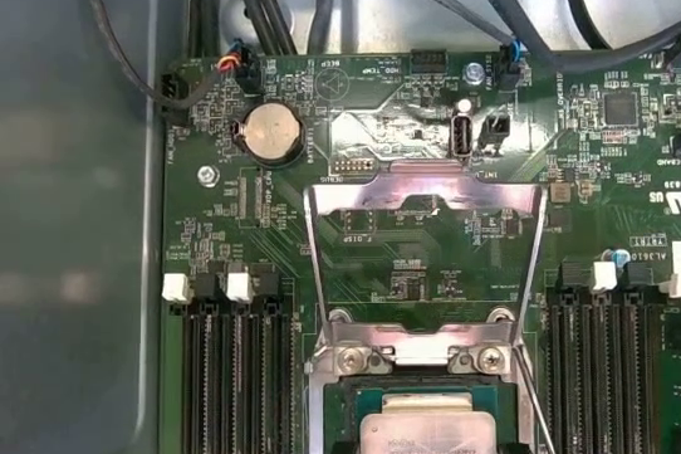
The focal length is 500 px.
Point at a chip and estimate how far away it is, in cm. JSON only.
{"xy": [618, 105], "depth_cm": 17.5}
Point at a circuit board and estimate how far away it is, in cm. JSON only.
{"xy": [632, 171], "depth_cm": 17.3}
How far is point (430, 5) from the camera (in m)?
0.193
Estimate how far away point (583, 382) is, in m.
0.166
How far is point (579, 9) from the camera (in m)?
0.181
